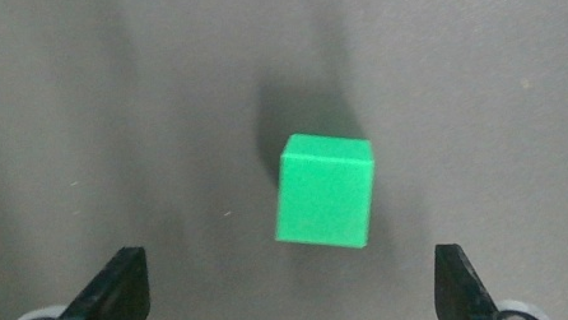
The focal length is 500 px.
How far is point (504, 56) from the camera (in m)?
0.215
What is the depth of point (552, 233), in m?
0.224
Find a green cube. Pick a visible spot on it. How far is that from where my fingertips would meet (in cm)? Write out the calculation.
Where the fingertips would meet: at (292, 279), depth ≈ 16.4 cm
Green cube: at (326, 172), depth ≈ 19.1 cm
Ahead = object depth - fingertip depth = 19.1 - 16.4 = 2.7 cm
Right of the fingertips ≈ 1.1 cm
Down from the fingertips ≈ -3.1 cm
Distance = sqrt(ahead^2 + right^2 + down^2) = sqrt(2.7^2 + 1.1^2 + (-3.1)^2) = 4.3 cm
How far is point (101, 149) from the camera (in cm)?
22.6
